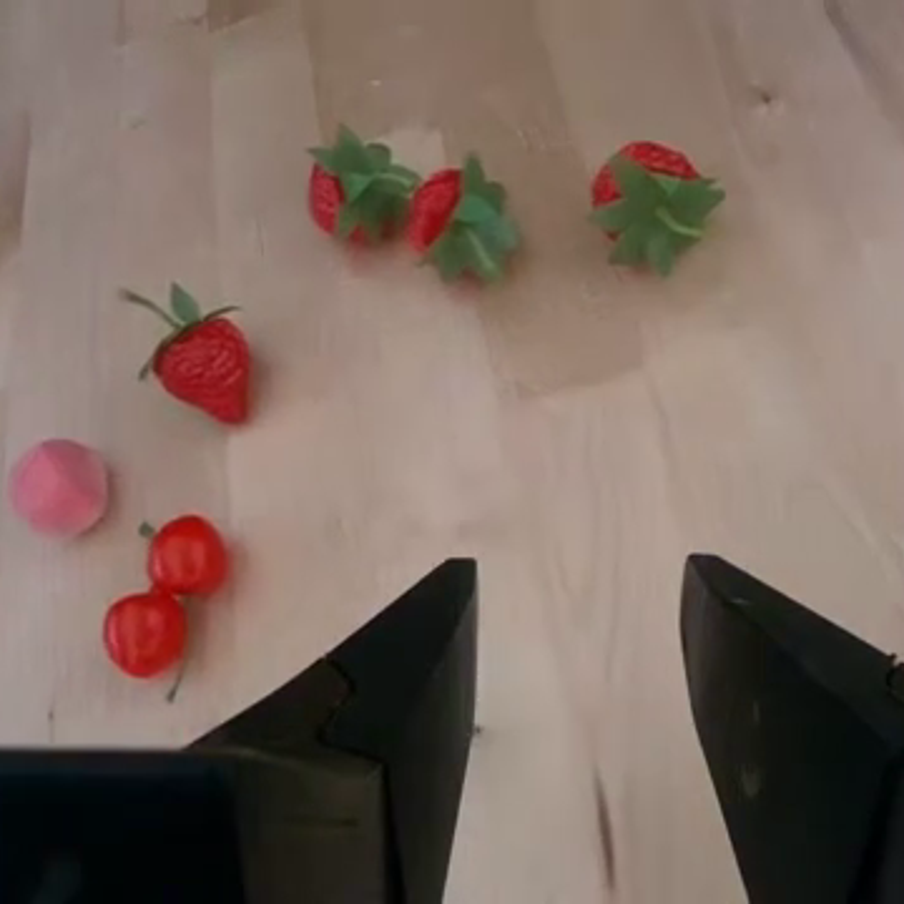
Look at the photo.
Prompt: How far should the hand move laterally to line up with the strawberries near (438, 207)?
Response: Close to 2.8 cm to the left.

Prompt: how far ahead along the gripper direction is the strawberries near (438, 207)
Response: 17.0 cm more.

